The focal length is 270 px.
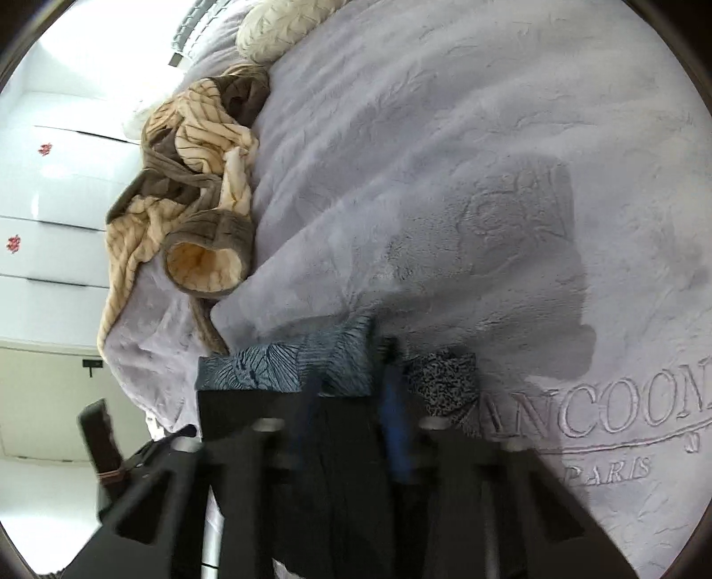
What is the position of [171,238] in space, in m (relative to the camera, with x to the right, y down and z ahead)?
(-0.177, -0.063, 0.223)

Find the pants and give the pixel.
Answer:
(347,467)

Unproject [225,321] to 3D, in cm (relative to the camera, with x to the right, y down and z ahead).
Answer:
(-13.9, 2.1, 28.0)

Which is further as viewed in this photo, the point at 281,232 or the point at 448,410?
the point at 281,232

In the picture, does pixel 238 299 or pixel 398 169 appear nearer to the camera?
pixel 398 169

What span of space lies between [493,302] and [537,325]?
0.024 m

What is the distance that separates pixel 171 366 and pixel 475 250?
453mm

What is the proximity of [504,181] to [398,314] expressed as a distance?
0.299ft

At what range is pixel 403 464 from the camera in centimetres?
6.7

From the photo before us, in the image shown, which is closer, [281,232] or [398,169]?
[398,169]

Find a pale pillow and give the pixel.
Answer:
[285, 26]

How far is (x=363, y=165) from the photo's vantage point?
6.75 inches

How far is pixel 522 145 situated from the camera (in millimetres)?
102

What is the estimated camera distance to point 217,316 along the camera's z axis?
0.942 ft

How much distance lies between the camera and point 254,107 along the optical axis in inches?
13.38

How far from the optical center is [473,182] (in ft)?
0.384

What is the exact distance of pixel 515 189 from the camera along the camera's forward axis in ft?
0.343

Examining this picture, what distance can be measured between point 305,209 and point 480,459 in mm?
199

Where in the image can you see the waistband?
(276, 365)

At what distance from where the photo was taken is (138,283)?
0.377 m
